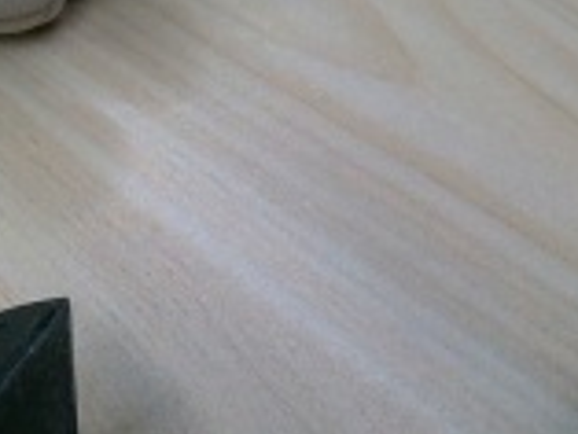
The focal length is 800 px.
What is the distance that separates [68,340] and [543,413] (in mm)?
64

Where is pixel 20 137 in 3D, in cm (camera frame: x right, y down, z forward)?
(-4.4, -1.3, 13.3)

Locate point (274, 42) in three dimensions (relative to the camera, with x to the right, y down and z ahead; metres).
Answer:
(-0.003, -0.031, 0.145)

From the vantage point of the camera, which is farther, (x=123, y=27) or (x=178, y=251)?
(x=123, y=27)

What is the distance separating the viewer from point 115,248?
4.76 inches

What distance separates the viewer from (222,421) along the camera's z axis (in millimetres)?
106

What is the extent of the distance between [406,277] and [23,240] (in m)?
0.058

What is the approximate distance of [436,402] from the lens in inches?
4.24

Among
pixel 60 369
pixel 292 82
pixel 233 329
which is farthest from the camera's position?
pixel 292 82

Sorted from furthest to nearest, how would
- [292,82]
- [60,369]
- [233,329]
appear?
[292,82]
[233,329]
[60,369]

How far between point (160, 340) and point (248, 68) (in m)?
0.053

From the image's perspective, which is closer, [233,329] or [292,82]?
[233,329]

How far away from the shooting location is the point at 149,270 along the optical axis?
11.9 cm

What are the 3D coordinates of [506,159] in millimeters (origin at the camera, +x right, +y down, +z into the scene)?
(35, -9, 131)

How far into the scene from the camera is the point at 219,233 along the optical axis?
0.123m

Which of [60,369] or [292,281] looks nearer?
[60,369]

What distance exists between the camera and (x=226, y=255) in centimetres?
12.1

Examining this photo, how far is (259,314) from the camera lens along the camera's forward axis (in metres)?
0.115

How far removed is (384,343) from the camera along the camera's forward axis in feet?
0.369

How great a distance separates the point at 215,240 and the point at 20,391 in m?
0.052

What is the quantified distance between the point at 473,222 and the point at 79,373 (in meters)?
0.063

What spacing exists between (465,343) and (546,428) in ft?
0.052

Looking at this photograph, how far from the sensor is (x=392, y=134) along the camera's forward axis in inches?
5.27
